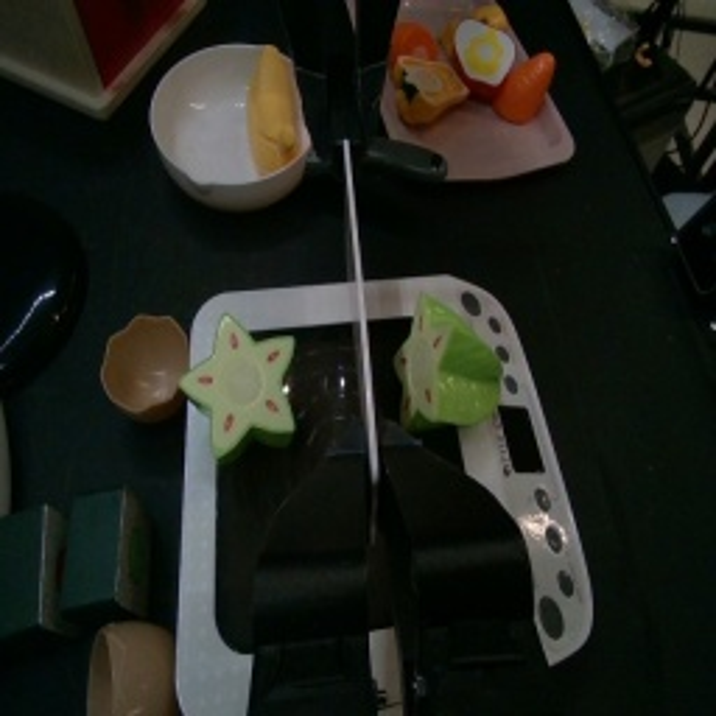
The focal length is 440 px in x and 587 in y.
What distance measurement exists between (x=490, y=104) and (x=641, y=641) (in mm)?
309

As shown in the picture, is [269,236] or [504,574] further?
[269,236]

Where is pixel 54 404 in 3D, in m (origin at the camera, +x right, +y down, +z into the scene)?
(-0.167, 0.018, 0.238)

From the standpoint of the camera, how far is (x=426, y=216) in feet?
1.035

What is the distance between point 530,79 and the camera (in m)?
0.343

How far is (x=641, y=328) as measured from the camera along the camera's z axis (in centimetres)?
29.0

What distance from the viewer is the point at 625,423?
26.0 centimetres

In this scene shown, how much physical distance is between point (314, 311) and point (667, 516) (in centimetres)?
21.3

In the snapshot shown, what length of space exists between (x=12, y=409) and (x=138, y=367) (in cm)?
8.0

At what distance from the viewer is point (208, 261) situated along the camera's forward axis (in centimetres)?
28.7

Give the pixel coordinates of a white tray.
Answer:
(518, 462)

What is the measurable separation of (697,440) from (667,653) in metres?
0.101

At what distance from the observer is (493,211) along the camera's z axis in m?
0.323

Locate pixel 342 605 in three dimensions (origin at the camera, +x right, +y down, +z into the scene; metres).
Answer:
(-0.003, 0.029, 0.070)

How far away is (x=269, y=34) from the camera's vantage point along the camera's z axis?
1.327ft

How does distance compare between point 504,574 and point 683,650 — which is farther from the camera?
point 683,650

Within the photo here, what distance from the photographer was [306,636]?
0.228 ft

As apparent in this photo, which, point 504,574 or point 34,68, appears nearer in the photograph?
point 504,574
